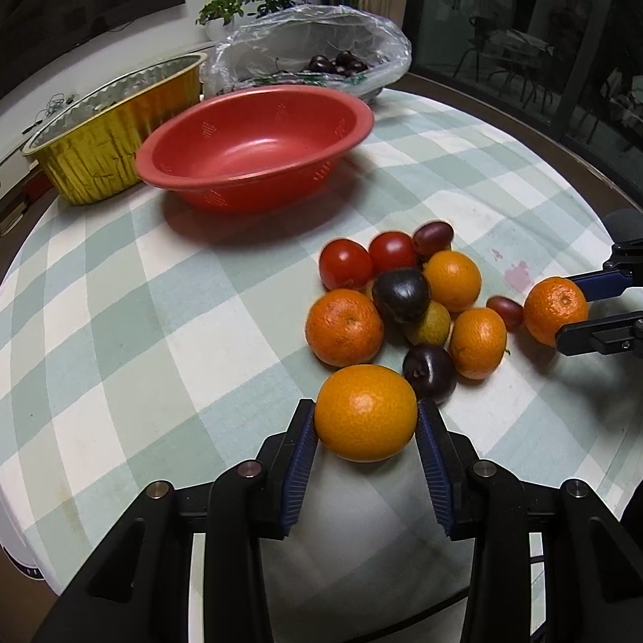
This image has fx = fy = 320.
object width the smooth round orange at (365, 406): 1.4 inches
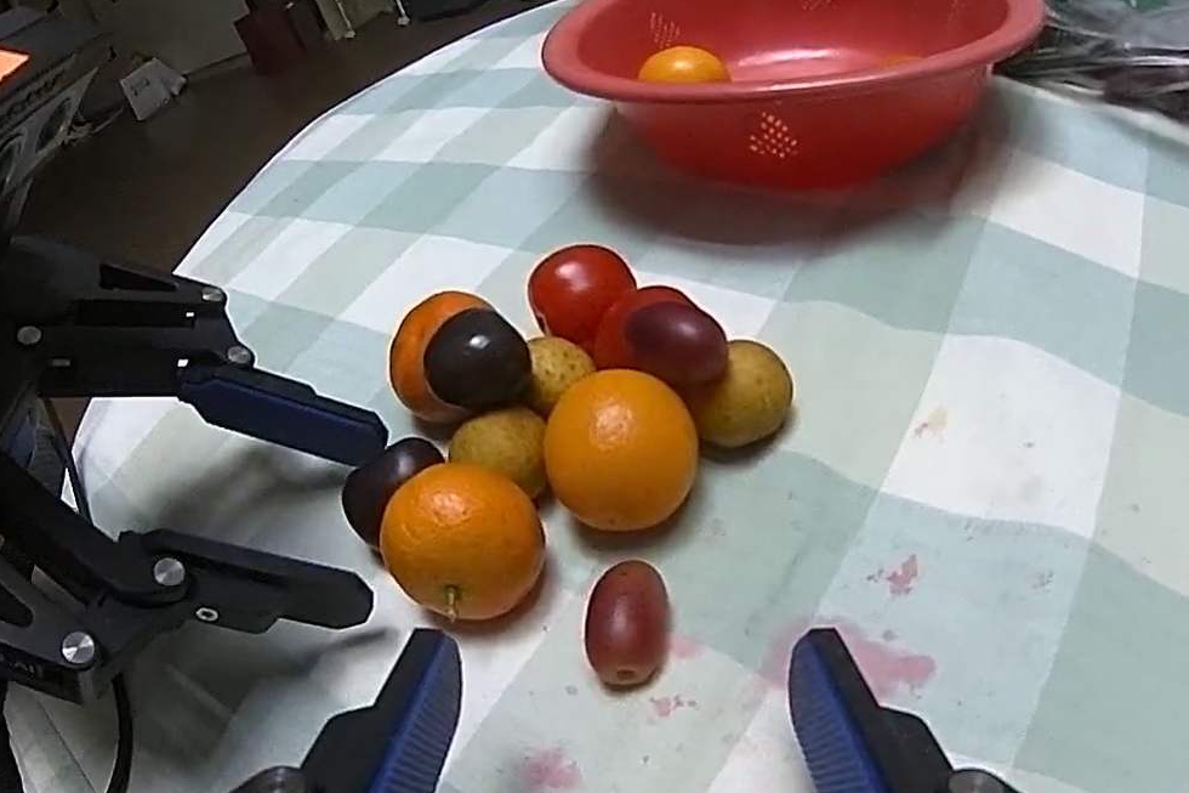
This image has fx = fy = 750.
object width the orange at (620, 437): 1.3 inches
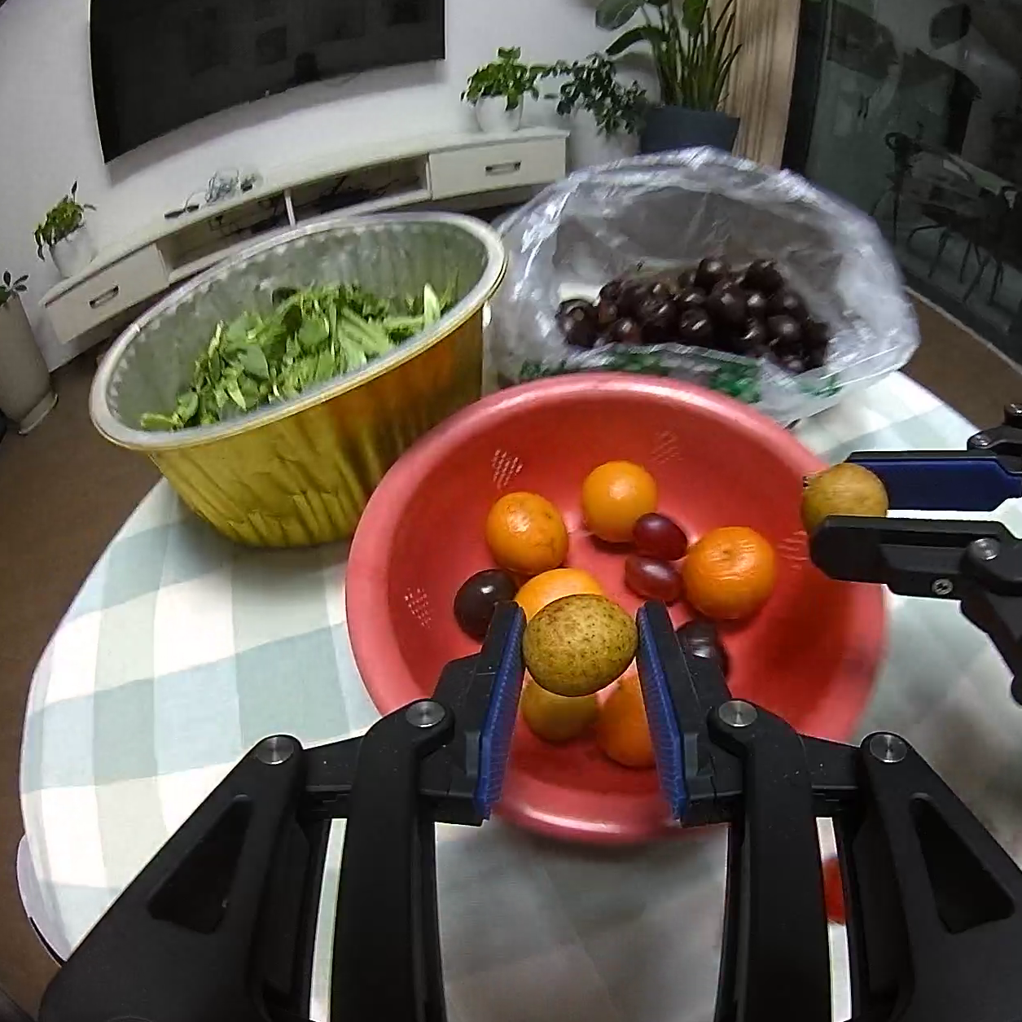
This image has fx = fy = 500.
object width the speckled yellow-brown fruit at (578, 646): 1.0 inches
